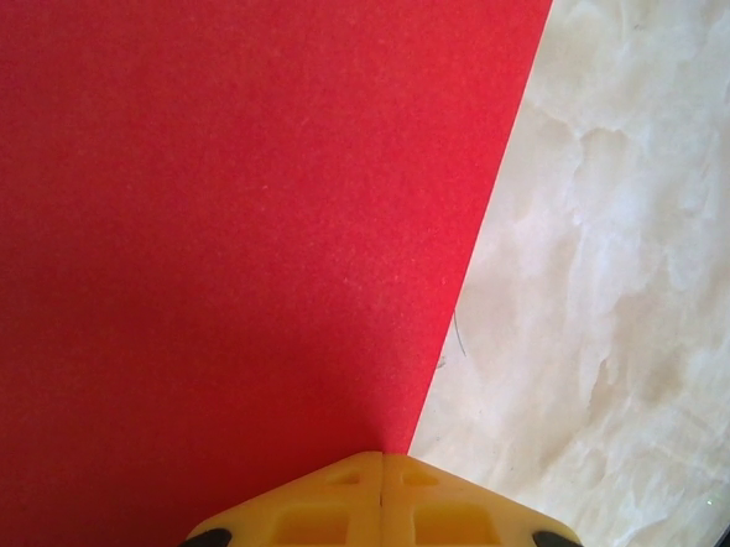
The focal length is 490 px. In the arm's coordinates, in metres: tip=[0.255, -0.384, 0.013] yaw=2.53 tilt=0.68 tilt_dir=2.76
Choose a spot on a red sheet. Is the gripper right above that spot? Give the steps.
Red sheet: at (241, 188)
Where the gripper would land: (376, 473)
Error right in the picture: about -0.022 m
Error up in the picture: about 0.056 m
Picture right, in the arm's axes = (cos(yaw), sin(yaw)) = (cos(2.53), sin(2.53)) = (-0.819, 0.574)
Picture up, in the arm's axes = (-sin(yaw), cos(yaw)) = (-0.574, -0.819)
Move = error right * picture right + error up * picture up = -0.022 * (-0.819, 0.574) + 0.056 * (-0.574, -0.819) = (-0.014, -0.058) m
Target = tip + move = (0.255, -0.384) + (-0.014, -0.058) = (0.241, -0.442) m
Distance to move = sqrt((-0.014)^2 + (-0.058)^2) = 0.060 m
Lined up (within 0.02 m)? 0.060 >= 0.02, so no
